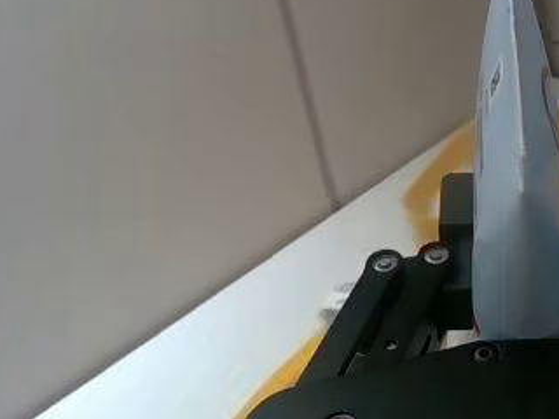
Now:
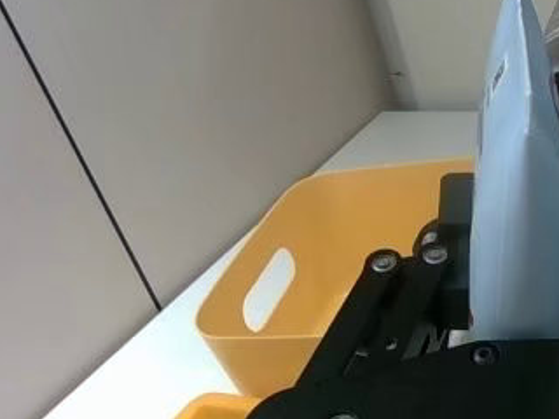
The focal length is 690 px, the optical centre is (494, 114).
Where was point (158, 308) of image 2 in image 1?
[337, 205]
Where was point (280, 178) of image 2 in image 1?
[444, 119]
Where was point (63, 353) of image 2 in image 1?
[266, 227]
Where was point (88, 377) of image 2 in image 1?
[280, 253]
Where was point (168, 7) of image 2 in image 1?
out of view
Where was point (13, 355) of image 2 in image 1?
[233, 218]
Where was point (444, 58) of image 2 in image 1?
out of view
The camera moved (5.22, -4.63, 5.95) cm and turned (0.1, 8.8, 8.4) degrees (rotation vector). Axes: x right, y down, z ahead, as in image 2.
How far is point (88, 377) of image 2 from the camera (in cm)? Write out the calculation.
Match in image 1: (280, 253)
Lens distortion: too large to triangulate
Depth ≈ 55.2 cm
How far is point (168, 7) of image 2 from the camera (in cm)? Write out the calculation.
Match in image 1: out of view, so can't triangulate
Depth ≈ 62.5 cm
